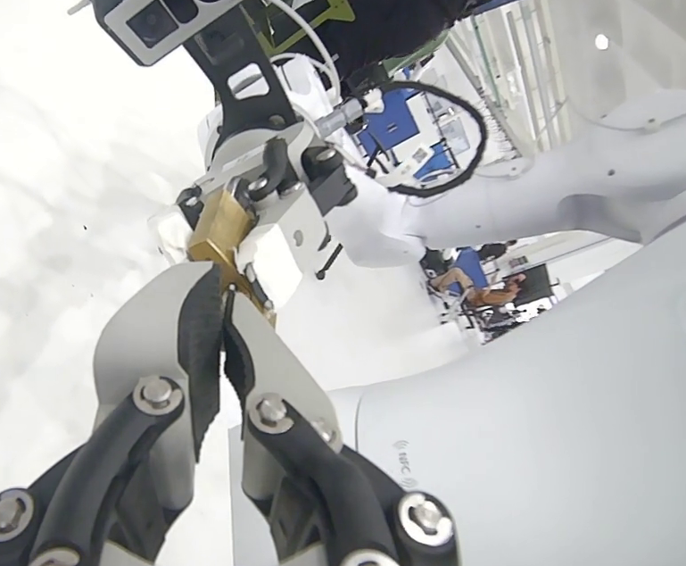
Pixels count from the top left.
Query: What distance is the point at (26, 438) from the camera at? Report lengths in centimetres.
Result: That's 19.3cm.
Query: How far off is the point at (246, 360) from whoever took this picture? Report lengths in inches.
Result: About 3.9in from the camera.
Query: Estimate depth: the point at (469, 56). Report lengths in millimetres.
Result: Roughly 5546mm from the viewpoint.
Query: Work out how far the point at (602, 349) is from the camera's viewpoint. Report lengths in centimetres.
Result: Somewhere near 35.1cm.
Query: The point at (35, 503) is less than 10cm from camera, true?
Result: Yes
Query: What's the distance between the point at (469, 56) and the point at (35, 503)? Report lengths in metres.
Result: About 6.292m, straight-line.
